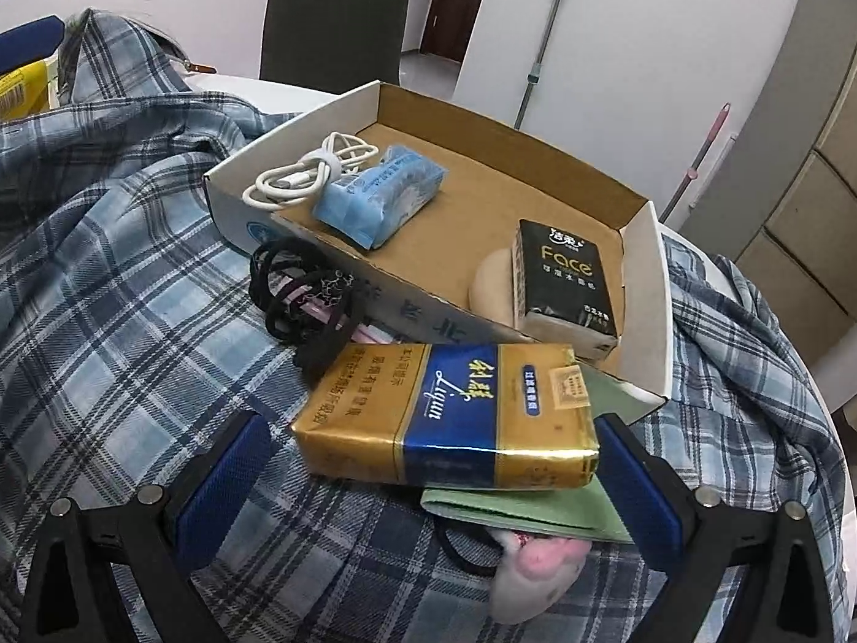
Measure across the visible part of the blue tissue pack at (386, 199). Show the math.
Actual span ≈ 3.9 cm
Edges: (359, 171), (406, 221)
Span in the image = √((406 − 359)² + (221 − 171)²) = 69 px
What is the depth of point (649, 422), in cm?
17.3
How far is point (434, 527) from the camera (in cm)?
12.2
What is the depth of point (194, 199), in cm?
19.8
